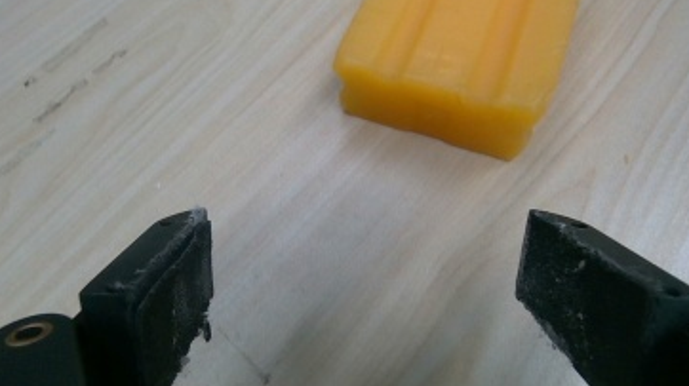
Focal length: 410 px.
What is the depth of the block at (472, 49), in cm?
13.3
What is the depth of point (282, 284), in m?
0.143
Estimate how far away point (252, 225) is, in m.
0.153
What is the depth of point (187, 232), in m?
0.082
